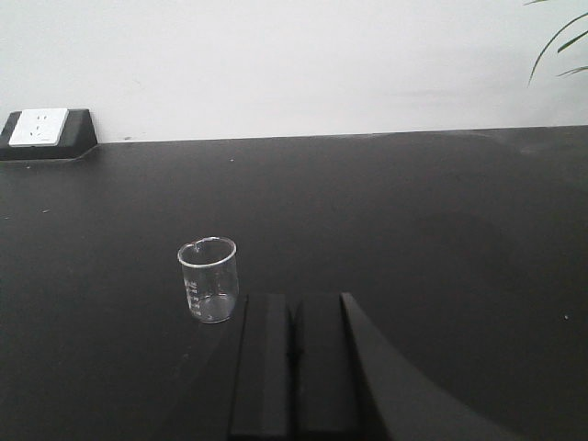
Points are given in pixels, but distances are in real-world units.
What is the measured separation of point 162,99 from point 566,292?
70.9 cm

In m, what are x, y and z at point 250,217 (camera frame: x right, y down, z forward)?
(-0.052, 0.015, 0.561)

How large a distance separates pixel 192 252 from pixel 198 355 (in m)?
0.090

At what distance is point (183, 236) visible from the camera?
524 millimetres

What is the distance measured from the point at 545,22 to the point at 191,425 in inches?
35.02

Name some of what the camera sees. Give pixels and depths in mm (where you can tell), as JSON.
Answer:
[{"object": "wall", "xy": [303, 55], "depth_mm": 803}, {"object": "beaker", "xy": [209, 280]}]

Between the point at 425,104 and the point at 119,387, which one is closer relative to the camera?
the point at 119,387

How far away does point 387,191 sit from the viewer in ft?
2.013

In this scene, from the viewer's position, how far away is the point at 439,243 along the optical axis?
1.573ft

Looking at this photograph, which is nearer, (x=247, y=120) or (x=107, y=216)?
(x=107, y=216)

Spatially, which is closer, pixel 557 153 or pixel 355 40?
pixel 557 153

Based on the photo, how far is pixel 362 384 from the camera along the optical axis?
8.3 cm

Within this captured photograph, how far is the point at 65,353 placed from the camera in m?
0.355

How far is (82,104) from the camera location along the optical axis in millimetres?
853

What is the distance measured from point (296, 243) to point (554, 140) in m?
0.546

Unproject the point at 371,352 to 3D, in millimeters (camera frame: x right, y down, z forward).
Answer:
(16, 30, 92)

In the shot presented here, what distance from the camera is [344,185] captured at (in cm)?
64.1

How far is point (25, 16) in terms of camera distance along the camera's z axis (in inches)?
31.05
